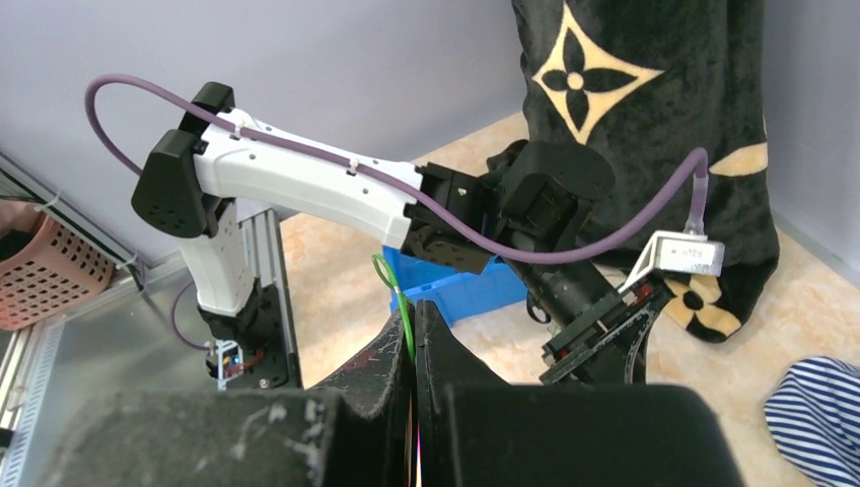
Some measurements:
Measured at the fingertips, my distance to the blue bin at 467,294 is 444mm.
